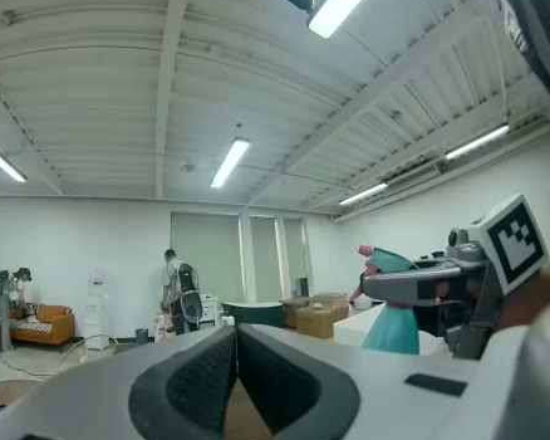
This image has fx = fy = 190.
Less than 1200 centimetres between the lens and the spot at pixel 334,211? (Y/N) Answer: Y
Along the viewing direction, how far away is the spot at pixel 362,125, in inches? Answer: 91.7 inches
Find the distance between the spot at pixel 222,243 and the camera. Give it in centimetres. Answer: 382.0 centimetres
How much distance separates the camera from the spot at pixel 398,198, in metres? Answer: 4.196 metres
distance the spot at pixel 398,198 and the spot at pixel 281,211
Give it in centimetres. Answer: 278.2 centimetres
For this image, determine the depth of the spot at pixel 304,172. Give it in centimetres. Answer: 344.3 centimetres
